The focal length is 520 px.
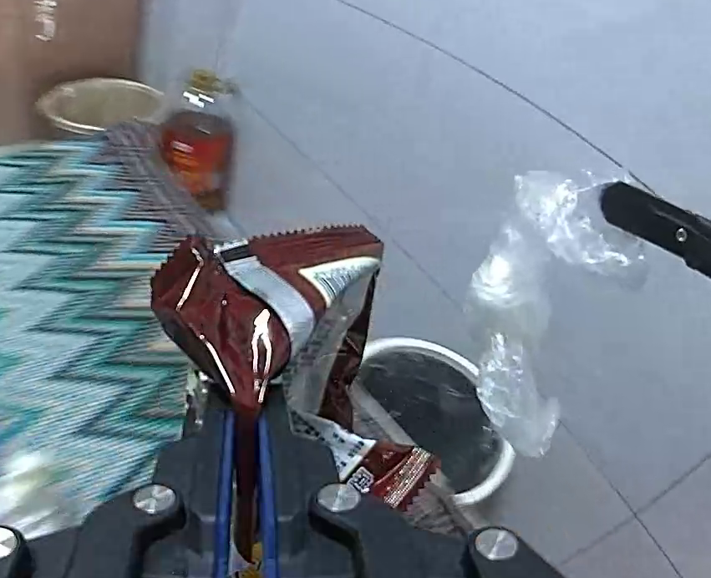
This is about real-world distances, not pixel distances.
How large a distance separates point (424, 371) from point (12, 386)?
56.4cm

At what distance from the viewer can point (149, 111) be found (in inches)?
40.80

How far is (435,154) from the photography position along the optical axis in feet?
2.313

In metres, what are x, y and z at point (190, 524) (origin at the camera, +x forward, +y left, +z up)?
(0.075, 0.025, -0.039)

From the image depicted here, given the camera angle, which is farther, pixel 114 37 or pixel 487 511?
pixel 114 37

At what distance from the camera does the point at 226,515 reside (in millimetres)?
78

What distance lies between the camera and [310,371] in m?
0.135

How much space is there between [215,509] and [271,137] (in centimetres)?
102.1

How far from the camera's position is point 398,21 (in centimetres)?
68.6

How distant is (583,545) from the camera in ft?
2.025

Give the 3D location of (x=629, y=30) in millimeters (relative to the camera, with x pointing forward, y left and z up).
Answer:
(440, -307, 260)

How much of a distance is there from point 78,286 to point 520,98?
52.5 cm

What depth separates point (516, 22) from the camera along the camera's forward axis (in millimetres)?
544

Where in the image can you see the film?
(530, 303)

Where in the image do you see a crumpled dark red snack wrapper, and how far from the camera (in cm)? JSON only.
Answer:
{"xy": [267, 320], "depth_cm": 12.0}

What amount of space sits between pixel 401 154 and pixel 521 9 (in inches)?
11.59

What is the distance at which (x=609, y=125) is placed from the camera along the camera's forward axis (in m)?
0.497

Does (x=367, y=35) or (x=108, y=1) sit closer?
(x=367, y=35)

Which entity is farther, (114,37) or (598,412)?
(114,37)
